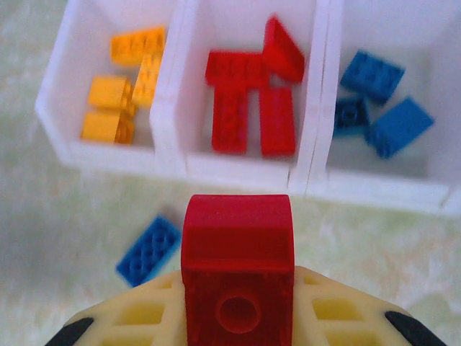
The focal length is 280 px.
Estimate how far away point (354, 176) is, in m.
0.222
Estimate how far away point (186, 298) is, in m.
0.072
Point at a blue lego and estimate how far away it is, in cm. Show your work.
Position in the image: (157, 244)
Edges: (128, 281), (173, 225)
Size in the image = √((173 - 128)² + (281 - 225)²) = 72 px
Real size ≈ 6.6 cm
Depth = focal length × real size / size in the image = 280 × 6.6 / 72 = 25.7 cm
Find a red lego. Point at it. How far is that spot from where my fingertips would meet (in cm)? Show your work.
Where the fingertips would meet: at (237, 283), depth ≈ 9.3 cm
Red lego: at (238, 250), depth ≈ 7.0 cm
Ahead = object depth - fingertip depth = 7.0 - 9.3 = -2.3 cm
Right of the fingertips ≈ 0.0 cm
Down from the fingertips ≈ -1.7 cm
Total distance = √(ahead² + right² + down²) = √((-2.3)² + 0.0² + (-1.7)²) = 2.9 cm
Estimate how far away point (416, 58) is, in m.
0.279
